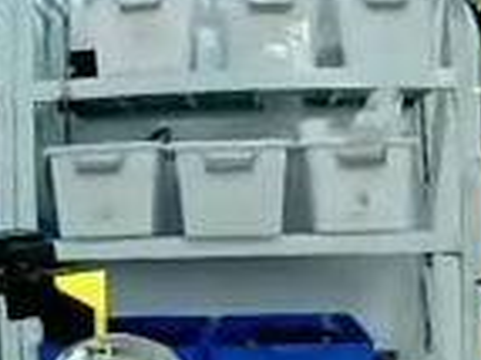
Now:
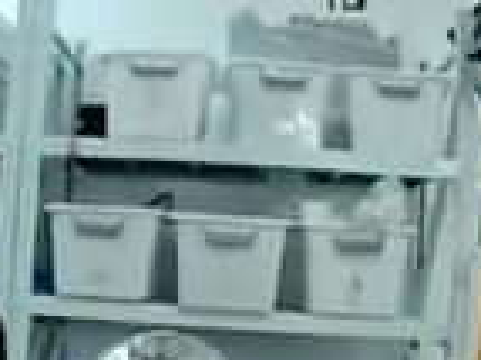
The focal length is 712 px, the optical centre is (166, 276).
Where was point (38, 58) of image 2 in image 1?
[23, 8]
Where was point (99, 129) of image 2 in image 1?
[90, 71]
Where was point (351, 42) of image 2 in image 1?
out of view
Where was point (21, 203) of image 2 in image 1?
[19, 150]
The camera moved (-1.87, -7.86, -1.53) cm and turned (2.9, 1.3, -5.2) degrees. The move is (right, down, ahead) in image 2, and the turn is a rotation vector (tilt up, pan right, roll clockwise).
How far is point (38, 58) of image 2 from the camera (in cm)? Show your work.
Same point in image 1: (23, 8)
Lens distortion: too large to triangulate
Estimated depth ≈ 183.8 cm
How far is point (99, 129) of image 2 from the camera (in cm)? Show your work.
Same point in image 1: (90, 71)
Lens distortion: too large to triangulate
Estimated depth ≈ 206.1 cm
